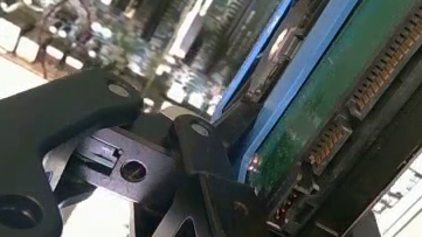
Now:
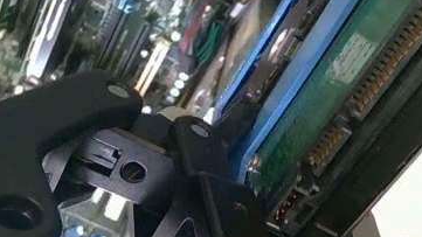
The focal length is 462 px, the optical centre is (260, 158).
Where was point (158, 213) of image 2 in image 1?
on the gripper
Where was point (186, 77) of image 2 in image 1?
hidden
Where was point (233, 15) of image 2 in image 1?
out of view
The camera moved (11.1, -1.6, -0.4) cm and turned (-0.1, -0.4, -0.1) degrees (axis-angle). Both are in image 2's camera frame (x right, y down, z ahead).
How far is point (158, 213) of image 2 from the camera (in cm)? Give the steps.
In image 1: it moves with the camera, so can't triangulate
Estimated depth ≈ 10.8 cm
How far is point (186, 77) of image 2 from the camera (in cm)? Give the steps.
In image 1: hidden, so can't triangulate
Estimated depth ≈ 40.4 cm
